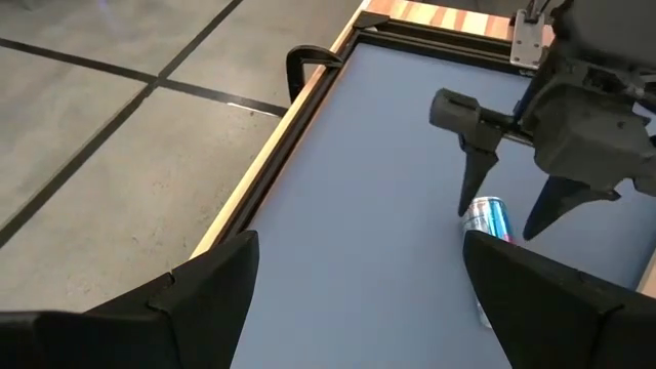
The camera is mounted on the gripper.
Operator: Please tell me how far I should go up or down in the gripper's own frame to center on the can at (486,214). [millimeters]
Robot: Move 101 mm down.
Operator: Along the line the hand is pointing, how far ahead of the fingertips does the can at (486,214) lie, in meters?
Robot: 0.247 m.
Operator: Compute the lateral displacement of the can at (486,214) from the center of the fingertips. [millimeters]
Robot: 165 mm right or so.
